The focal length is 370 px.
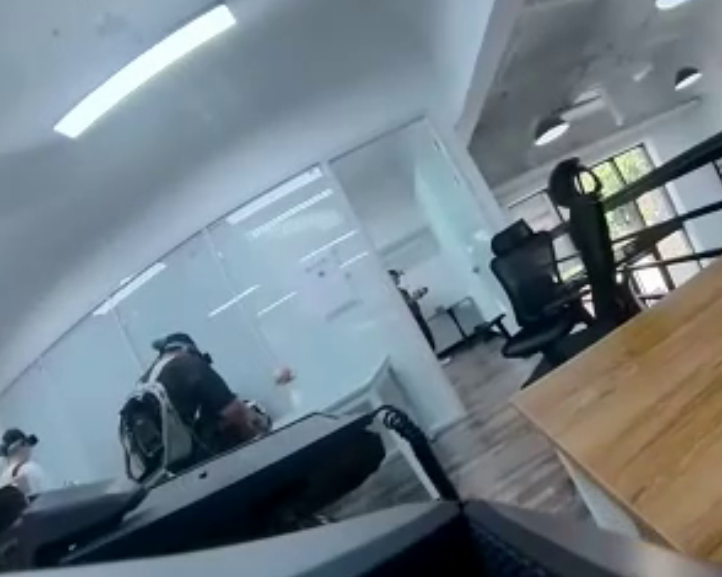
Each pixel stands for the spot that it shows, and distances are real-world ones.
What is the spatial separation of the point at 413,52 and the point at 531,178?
9.127 ft

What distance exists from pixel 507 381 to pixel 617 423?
2951 mm

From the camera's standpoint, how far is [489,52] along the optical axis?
204.9 cm

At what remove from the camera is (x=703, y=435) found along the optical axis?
19.9 centimetres

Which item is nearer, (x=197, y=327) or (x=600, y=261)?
(x=600, y=261)

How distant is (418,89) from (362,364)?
2.33 m

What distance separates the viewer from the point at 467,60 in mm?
2214

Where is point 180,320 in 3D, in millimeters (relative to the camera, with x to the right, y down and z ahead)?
(-1516, 246, 3127)

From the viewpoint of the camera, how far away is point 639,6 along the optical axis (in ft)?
11.09

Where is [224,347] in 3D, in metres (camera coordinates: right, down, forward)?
(-1.112, 0.459, 3.046)

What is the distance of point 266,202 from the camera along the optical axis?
10.181ft

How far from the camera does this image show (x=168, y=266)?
3173mm

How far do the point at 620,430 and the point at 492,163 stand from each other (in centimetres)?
534.4

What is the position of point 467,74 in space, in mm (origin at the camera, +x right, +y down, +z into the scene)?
(659, -1485, 2317)

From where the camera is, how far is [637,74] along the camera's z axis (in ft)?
13.84

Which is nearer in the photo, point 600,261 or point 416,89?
point 600,261

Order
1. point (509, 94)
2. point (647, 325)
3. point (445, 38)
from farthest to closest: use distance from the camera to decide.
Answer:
point (509, 94) > point (445, 38) > point (647, 325)

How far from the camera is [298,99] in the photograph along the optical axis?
3023mm

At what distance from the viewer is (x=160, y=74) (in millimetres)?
2746

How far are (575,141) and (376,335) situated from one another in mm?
4378

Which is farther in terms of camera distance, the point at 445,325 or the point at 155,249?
the point at 445,325

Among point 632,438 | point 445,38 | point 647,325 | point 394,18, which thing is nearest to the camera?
point 632,438

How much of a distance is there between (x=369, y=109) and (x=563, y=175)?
2.21m
